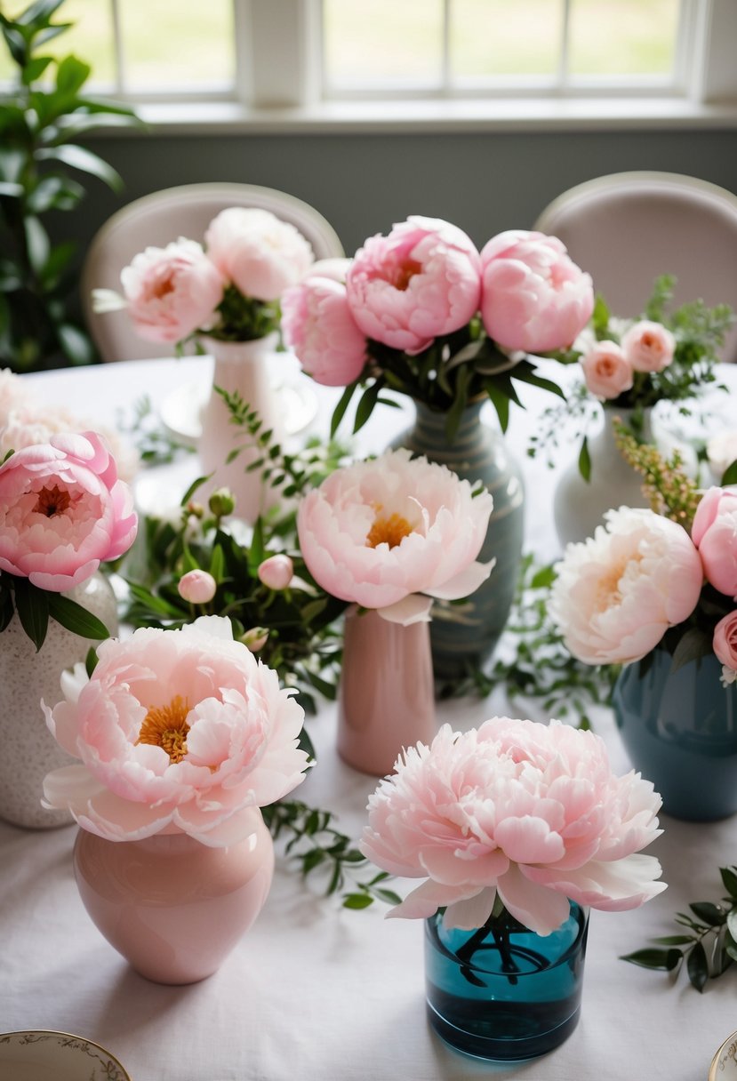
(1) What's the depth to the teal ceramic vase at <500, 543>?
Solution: About 1487 millimetres.
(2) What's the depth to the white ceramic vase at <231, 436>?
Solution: About 1676 millimetres.
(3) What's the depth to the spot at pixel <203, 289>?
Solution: About 1603 millimetres.
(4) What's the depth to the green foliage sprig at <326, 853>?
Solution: About 1347 millimetres.
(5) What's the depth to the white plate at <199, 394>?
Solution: About 1854 millimetres.
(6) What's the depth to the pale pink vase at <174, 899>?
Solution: About 1176 millimetres.
